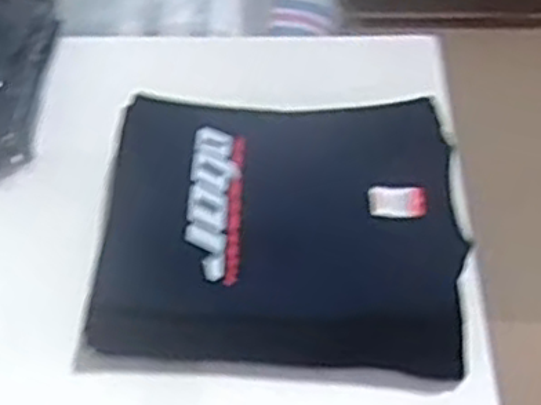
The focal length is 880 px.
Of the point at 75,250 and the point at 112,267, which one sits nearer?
the point at 112,267

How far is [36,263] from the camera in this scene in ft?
2.918

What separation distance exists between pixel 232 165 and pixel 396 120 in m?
0.173

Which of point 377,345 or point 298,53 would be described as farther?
point 298,53

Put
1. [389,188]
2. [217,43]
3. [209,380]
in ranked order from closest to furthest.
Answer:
1. [209,380]
2. [389,188]
3. [217,43]

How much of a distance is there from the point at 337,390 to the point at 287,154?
25.1 centimetres

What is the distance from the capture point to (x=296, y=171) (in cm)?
89.1

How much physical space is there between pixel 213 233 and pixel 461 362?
247 millimetres

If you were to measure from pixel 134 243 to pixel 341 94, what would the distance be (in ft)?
1.537

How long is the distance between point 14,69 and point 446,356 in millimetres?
570

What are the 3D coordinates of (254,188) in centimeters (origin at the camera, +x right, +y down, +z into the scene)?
(-1.7, -1.4, 87.2)

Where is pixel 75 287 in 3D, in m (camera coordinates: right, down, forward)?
(-0.196, 0.085, 0.866)

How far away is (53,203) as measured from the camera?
0.933 m

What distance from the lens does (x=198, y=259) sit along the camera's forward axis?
2.663ft

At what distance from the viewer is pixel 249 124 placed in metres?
0.932

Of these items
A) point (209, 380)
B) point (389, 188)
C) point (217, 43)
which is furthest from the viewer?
point (217, 43)

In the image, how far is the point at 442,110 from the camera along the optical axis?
93.9 cm

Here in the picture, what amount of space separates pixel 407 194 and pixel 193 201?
203 millimetres

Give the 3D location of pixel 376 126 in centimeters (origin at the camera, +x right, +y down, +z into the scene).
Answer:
(10.4, -7.6, 91.6)

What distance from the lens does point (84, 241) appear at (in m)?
0.903

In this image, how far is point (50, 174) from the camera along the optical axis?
3.149 feet

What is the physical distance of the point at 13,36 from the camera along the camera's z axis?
1.134m
